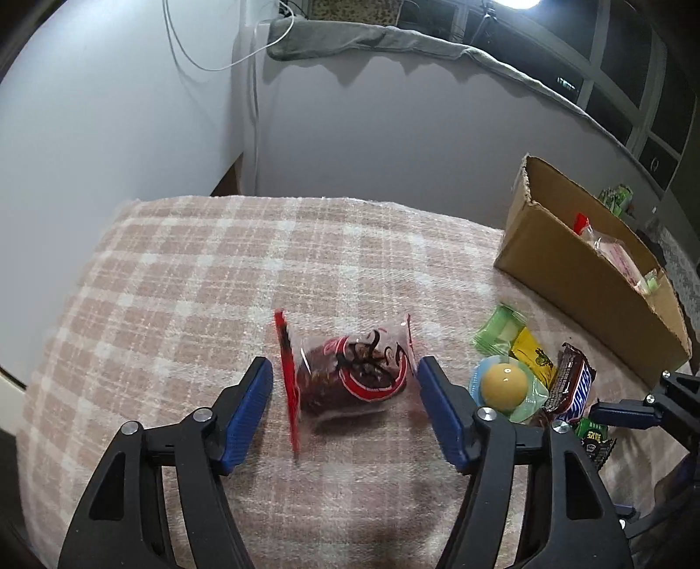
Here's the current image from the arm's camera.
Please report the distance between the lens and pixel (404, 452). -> about 4.1 inches
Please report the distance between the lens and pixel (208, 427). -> about 2.6 inches
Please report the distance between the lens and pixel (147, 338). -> about 4.8 inches
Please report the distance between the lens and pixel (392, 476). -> about 3.8 inches
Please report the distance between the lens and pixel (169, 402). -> about 4.1 inches
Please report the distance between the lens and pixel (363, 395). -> about 3.7 inches
